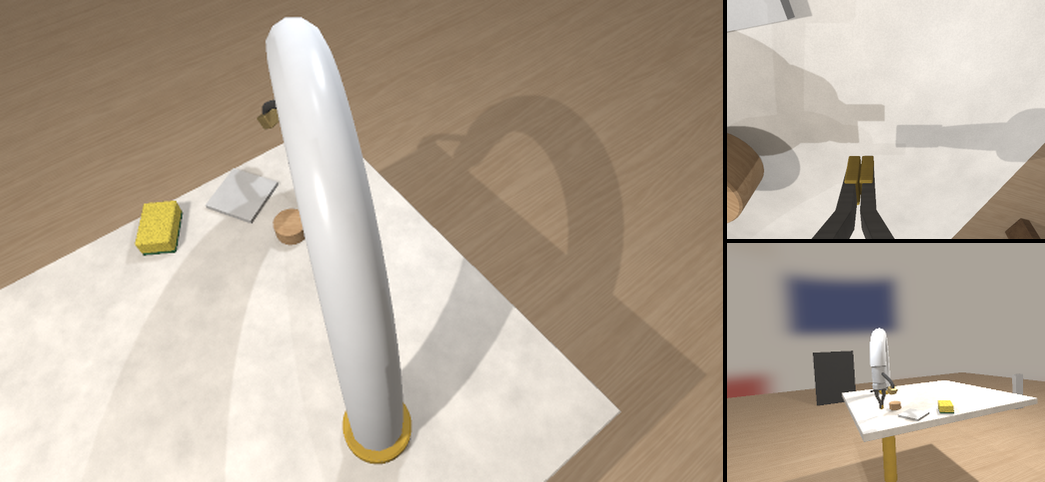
Camera-to-point 1014,14 range?
The camera is 99 mm from point 1014,14.
Give the depth of point 733,146 relative to the camera.
127 mm or so.
which is nearer, point 953,212 or point 775,175
Looks like point 775,175.
